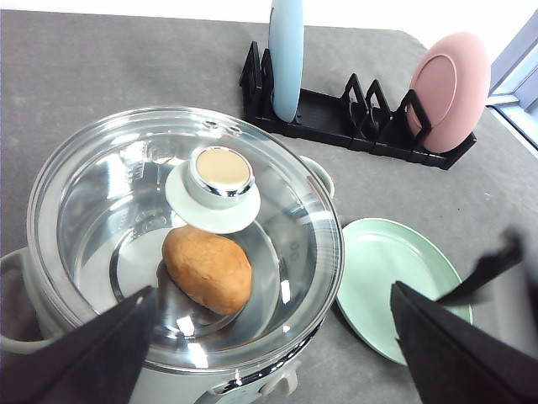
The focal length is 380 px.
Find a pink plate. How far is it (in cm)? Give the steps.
Position in the image: (445, 88)
Edges: (443, 37), (462, 141)
Apparent size = sqrt((462 - 443)^2 + (141 - 37)^2) = 106 px
Actual size: about 17.2 cm
Distance = focal length * actual size / apparent size = 380 * 17.2 / 106 = 61.7 cm
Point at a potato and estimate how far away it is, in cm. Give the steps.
Position in the image: (208, 269)
Edges: (167, 236), (249, 297)
Apparent size = sqrt((249 - 167)^2 + (297 - 236)^2) = 102 px
Actual size: about 9.2 cm
Distance = focal length * actual size / apparent size = 380 * 9.2 / 102 = 34.3 cm
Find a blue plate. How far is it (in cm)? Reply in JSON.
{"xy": [286, 55], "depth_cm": 50.9}
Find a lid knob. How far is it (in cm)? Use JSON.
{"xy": [220, 172], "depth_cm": 26.7}
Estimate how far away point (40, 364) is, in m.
0.079
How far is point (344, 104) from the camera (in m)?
0.708
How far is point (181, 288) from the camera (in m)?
0.354
